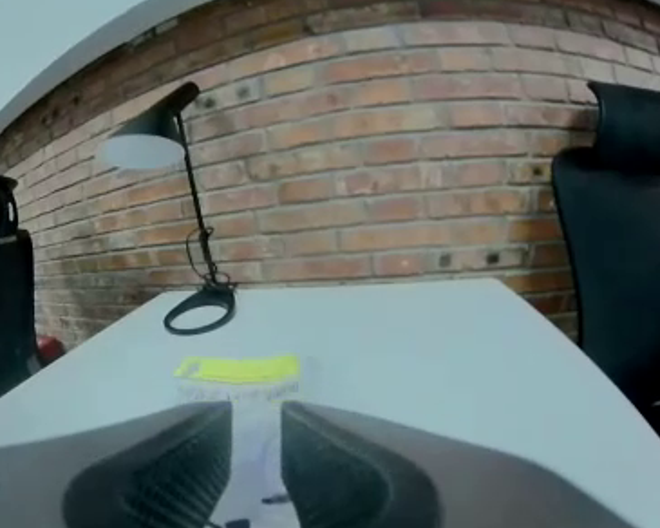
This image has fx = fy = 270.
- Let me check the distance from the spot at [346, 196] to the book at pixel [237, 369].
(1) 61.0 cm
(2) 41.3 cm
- (2)
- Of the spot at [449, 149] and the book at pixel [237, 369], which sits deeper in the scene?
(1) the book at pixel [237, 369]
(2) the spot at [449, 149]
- (2)
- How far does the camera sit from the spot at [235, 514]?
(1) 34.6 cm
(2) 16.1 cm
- (2)
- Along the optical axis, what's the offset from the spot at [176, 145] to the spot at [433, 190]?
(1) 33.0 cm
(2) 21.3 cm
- (2)
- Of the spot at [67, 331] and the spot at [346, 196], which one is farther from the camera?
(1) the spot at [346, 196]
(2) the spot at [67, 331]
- (2)
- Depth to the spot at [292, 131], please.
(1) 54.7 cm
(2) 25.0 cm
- (1)
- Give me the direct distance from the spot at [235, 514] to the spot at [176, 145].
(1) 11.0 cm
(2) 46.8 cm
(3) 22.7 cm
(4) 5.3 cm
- (2)
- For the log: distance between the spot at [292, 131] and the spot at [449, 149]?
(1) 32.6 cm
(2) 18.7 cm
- (1)
